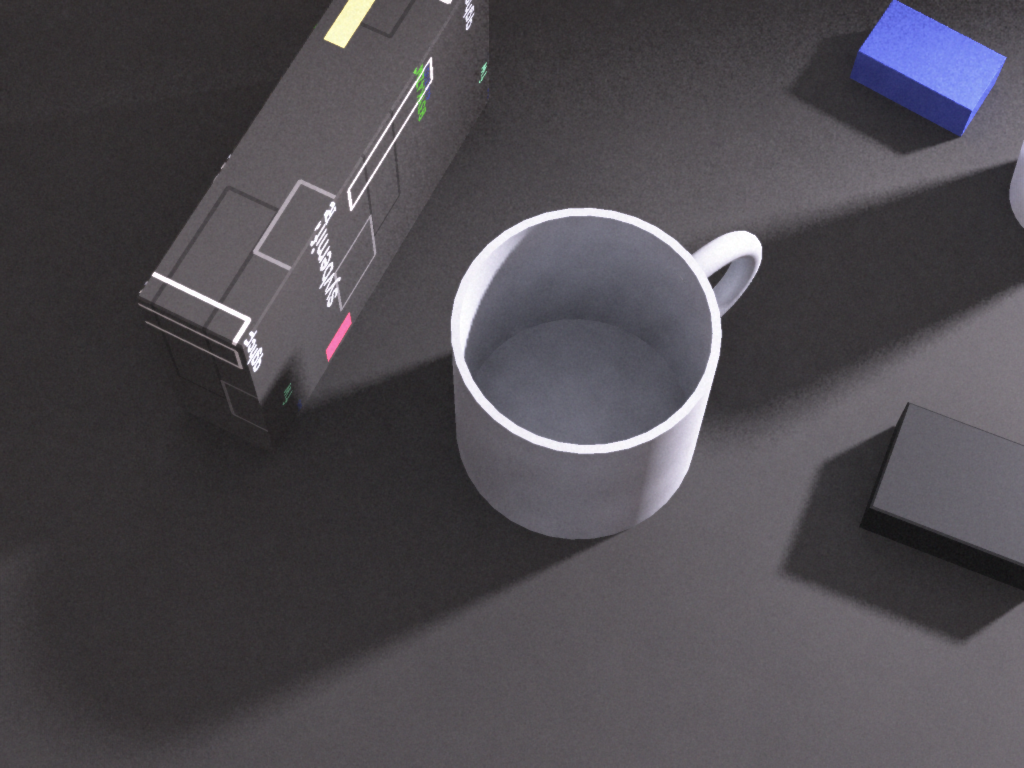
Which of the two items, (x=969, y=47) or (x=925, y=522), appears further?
(x=969, y=47)

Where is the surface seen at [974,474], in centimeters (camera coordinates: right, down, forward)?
(16.9, 3.3, 69.2)

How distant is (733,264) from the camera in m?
0.699

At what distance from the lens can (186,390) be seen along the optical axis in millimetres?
701

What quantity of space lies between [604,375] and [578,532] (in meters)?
0.066

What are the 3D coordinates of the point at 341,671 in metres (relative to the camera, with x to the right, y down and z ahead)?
(-0.062, 0.104, 0.685)

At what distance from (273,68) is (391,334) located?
0.434 feet

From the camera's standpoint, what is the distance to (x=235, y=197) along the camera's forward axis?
650mm

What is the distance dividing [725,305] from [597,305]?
49 millimetres

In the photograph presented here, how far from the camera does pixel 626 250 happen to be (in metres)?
0.677

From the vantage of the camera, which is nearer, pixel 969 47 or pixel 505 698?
pixel 505 698

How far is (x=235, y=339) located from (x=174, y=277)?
0.032m

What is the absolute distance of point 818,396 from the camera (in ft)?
2.392

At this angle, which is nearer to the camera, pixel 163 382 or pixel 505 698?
pixel 505 698

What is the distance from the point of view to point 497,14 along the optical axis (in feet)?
2.615

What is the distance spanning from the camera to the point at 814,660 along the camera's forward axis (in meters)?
0.688

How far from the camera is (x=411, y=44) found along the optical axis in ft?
2.214
